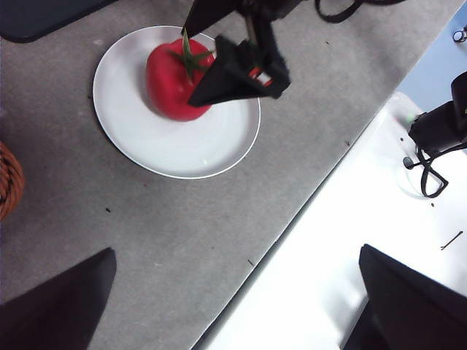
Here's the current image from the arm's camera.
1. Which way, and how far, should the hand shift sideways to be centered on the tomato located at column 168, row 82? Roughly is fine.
7 cm left
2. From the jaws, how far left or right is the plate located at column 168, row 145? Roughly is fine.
8 cm left
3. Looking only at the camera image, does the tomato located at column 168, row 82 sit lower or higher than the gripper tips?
higher
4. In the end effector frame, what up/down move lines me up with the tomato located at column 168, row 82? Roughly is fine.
4 cm up
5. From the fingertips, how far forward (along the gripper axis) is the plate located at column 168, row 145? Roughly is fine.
25 cm
